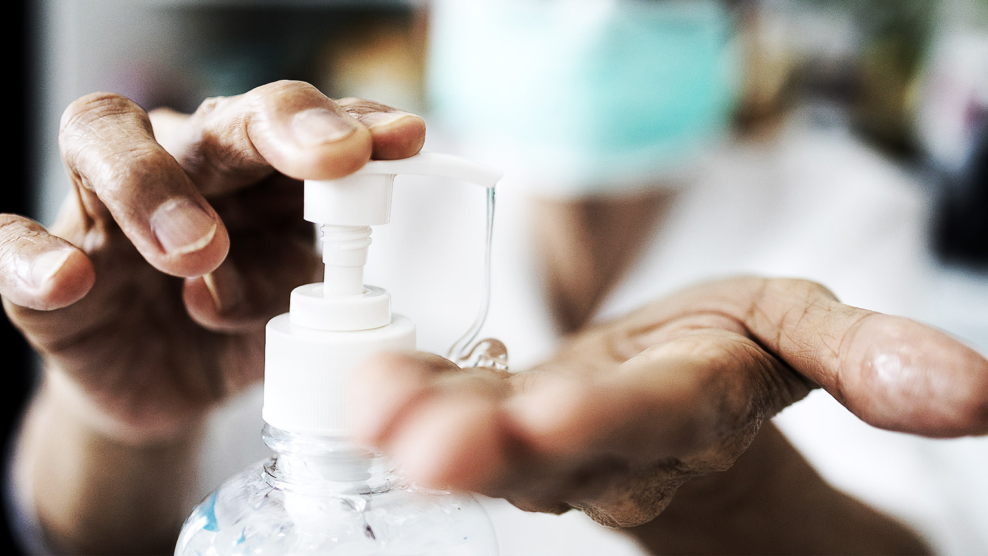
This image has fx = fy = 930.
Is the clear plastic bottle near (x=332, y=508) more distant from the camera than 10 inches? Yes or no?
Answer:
no
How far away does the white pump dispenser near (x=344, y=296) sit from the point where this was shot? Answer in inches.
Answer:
roughly 7.1 inches
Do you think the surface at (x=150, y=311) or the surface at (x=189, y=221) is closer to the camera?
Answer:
the surface at (x=189, y=221)
